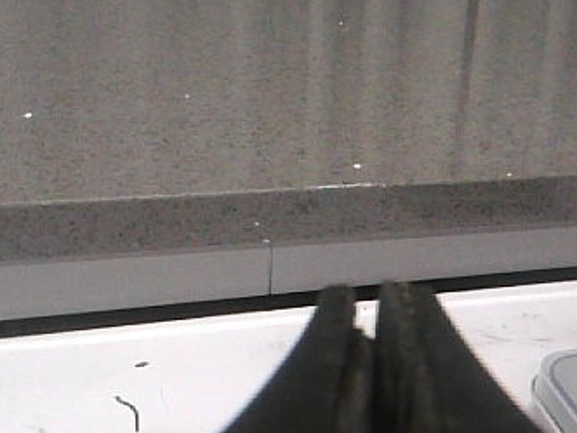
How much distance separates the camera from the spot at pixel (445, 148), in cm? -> About 64.2 centimetres
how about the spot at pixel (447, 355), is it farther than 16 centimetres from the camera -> No
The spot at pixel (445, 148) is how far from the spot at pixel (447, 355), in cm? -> About 55.8 centimetres
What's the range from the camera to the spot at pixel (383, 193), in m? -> About 0.585 metres
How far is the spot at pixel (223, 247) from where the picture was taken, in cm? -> About 59.3 centimetres
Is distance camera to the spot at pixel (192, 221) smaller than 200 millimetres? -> No
